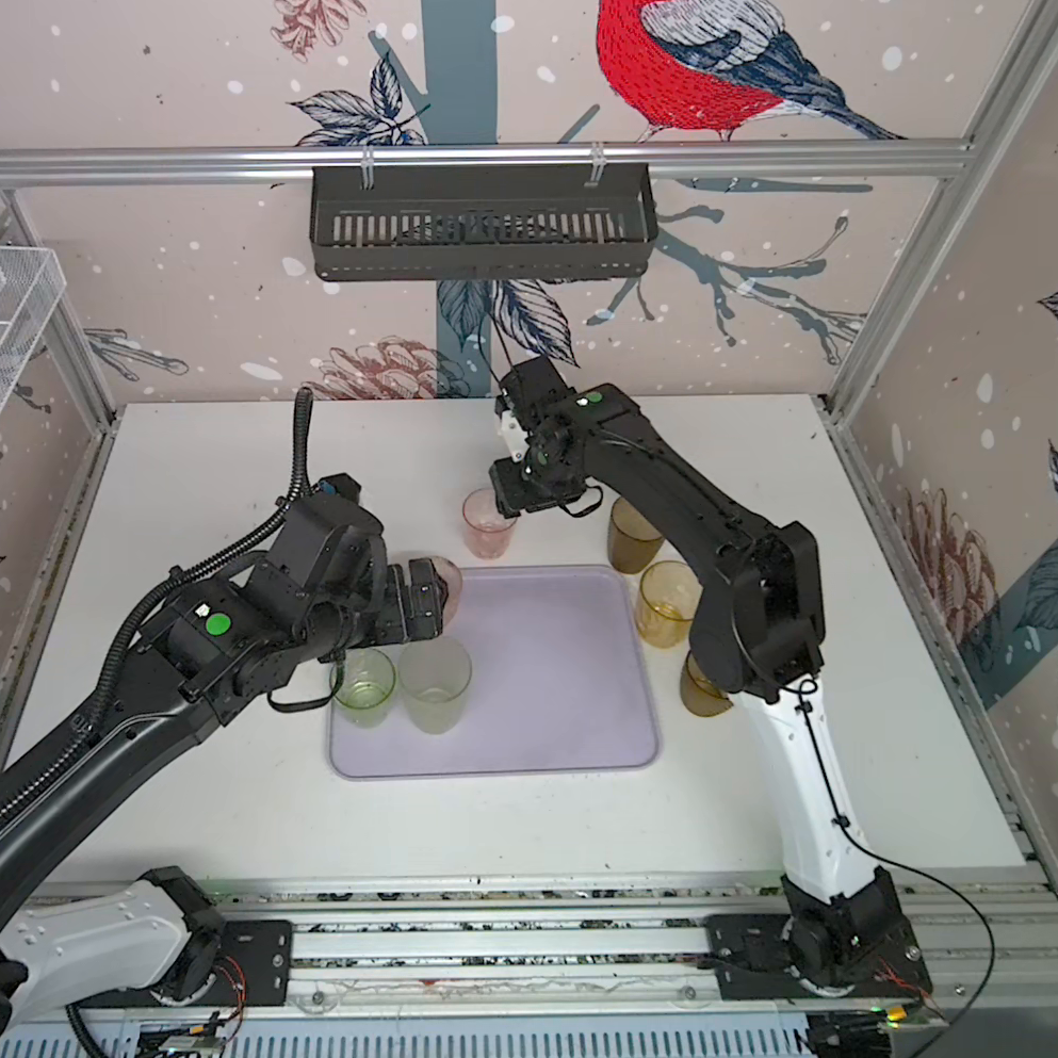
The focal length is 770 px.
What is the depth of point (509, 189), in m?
0.948
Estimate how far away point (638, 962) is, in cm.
75.4
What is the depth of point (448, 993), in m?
0.731
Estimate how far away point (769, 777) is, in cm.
65.1
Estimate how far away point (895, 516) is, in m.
1.132
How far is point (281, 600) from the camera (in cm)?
53.0
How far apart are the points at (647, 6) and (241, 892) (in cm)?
104.7
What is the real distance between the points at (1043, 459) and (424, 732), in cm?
73.8
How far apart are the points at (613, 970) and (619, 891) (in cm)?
7.7
